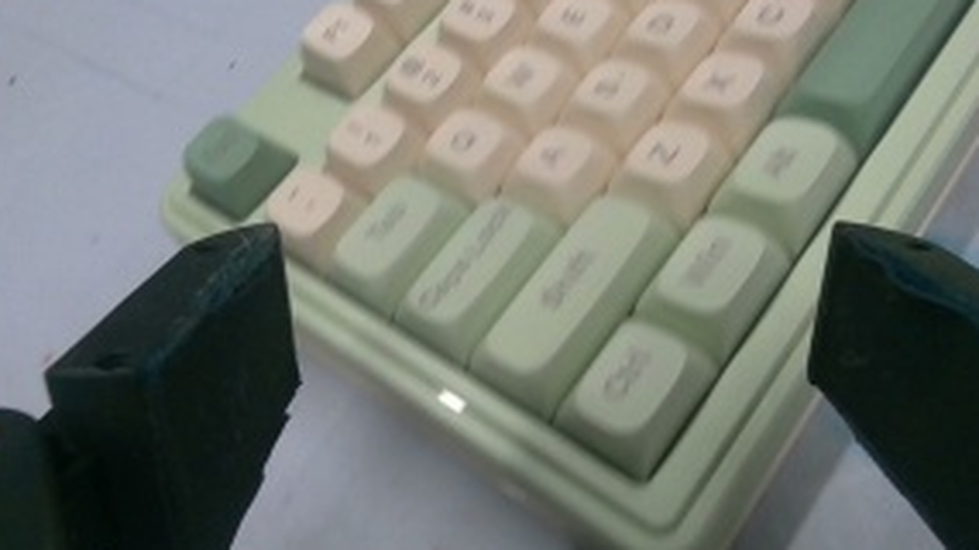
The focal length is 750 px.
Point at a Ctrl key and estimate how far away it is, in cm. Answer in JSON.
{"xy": [235, 163], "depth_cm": 15.7}
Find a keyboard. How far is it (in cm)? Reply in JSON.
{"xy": [558, 146], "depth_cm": 14.2}
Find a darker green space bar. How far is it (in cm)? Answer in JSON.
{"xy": [860, 73], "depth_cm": 13.2}
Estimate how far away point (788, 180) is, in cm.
12.5
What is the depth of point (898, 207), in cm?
12.7
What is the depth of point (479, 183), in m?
0.145
